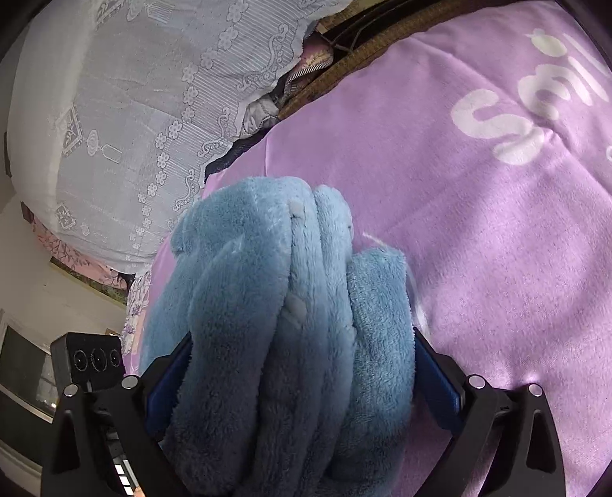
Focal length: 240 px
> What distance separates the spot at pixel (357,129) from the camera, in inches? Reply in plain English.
7.3 inches.
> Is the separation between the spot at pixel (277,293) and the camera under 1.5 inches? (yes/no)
No
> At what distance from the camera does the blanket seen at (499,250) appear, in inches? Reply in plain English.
It's about 3.1 inches away.
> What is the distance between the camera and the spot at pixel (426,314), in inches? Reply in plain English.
I'd say 3.8 inches.
